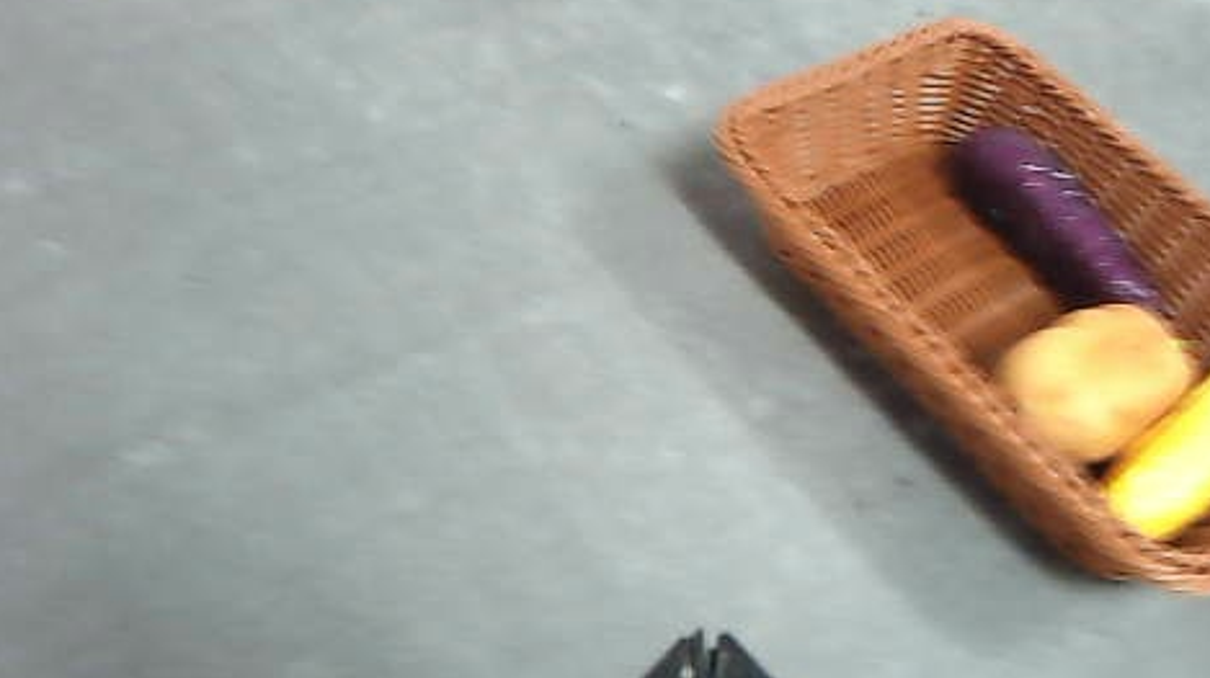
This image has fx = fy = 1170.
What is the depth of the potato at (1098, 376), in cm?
50.6
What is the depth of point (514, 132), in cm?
59.5
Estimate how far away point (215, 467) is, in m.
0.451
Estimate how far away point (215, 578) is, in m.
0.425
